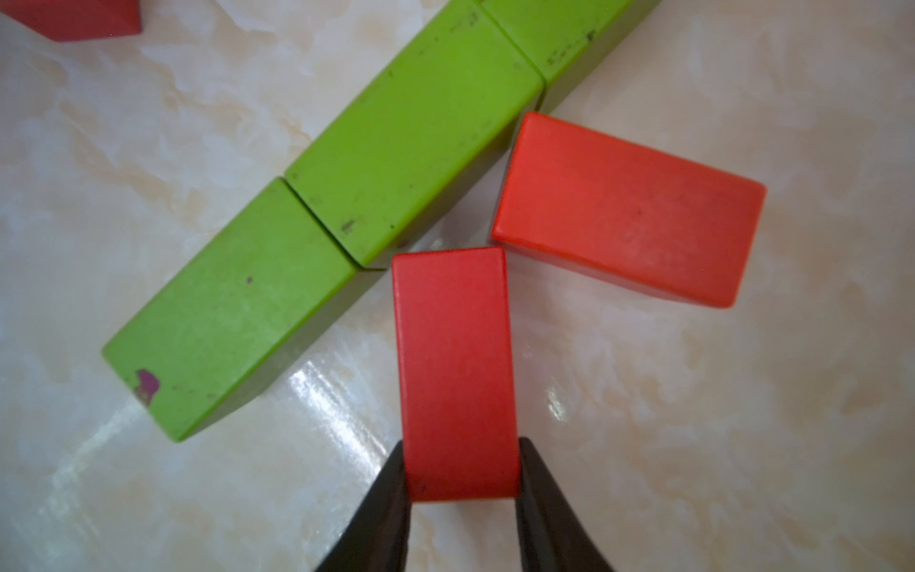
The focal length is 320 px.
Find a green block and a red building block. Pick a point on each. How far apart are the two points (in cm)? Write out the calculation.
Green block: pixel (252, 301), depth ≈ 7.9 cm
Red building block: pixel (636, 217), depth ≈ 7.7 cm
Offset across the image ≈ 9.5 cm
Depth offset = 7.9 - 7.7 = 0.2 cm
Total distance = √(offset across the image² + depth offset²) = √(9.5² + 0.2²) = 9.5 cm
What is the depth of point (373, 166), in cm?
7.7
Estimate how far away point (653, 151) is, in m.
0.077
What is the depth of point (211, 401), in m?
0.079
